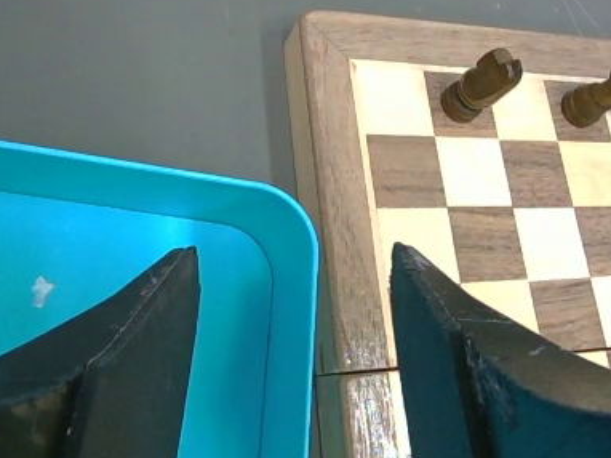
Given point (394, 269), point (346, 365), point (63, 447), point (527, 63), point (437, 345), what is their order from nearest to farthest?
point (63, 447), point (437, 345), point (394, 269), point (346, 365), point (527, 63)

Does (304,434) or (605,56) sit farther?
(605,56)

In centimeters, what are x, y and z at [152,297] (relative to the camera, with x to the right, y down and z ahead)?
(-2.6, 1.2, 10.9)

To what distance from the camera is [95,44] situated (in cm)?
24.2

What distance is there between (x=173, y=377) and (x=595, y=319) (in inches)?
7.68

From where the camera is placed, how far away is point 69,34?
0.240m

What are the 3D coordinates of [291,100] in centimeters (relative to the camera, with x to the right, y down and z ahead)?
(-0.6, -5.3, 25.5)

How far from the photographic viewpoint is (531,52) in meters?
0.281

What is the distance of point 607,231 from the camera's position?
10.55 inches

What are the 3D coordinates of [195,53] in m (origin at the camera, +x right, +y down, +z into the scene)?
(-0.046, -0.073, 0.255)

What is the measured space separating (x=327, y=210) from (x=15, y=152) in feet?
0.353

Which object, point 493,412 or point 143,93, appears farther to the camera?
point 143,93

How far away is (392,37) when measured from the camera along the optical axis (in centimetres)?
25.8

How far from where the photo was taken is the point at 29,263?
21.4cm

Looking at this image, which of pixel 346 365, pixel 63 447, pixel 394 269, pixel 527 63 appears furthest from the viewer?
pixel 527 63

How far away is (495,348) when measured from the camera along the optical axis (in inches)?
3.47

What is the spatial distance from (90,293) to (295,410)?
8.4 centimetres

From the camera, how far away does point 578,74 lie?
11.28 inches

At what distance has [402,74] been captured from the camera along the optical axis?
0.255m

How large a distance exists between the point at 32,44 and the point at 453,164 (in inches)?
6.79

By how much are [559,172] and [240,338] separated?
0.151 metres

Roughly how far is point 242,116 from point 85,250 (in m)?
0.083

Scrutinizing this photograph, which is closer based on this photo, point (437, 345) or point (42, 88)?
point (437, 345)
